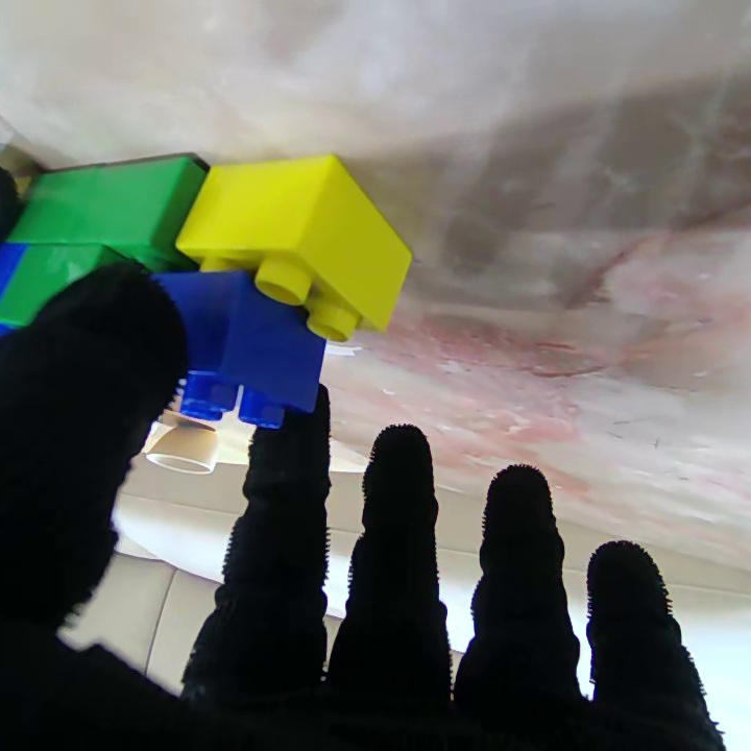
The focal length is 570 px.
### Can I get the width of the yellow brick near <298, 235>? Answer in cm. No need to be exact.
Looks like 3 cm.

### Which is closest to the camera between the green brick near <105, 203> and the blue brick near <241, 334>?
The blue brick is closer.

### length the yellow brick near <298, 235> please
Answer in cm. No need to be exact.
Probably 5 cm.

